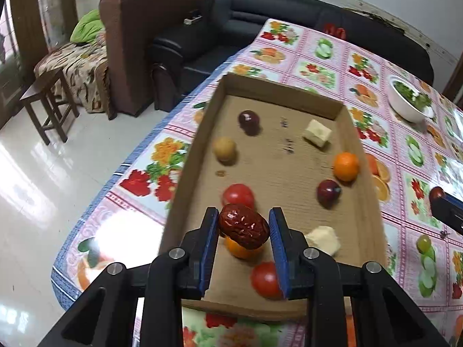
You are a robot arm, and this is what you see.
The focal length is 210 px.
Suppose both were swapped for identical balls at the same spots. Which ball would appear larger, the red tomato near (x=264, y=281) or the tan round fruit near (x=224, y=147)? the red tomato
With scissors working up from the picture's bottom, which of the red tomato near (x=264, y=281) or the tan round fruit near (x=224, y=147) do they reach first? the red tomato
